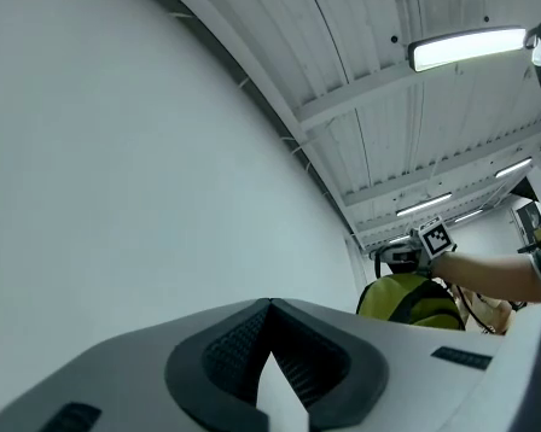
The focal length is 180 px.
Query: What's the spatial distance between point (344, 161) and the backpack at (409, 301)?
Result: 2.172 meters
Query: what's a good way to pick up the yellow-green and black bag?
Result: grab it by a strap or a fold of fabric near the top and lift slowly, since it's soft and may sag.
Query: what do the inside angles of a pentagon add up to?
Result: 540 degrees
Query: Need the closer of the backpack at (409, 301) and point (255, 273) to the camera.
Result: The backpack at (409, 301)
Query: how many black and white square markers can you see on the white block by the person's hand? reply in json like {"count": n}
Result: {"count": 1}
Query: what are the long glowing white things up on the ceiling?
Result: ceiling lights
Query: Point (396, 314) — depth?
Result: 0.277 meters
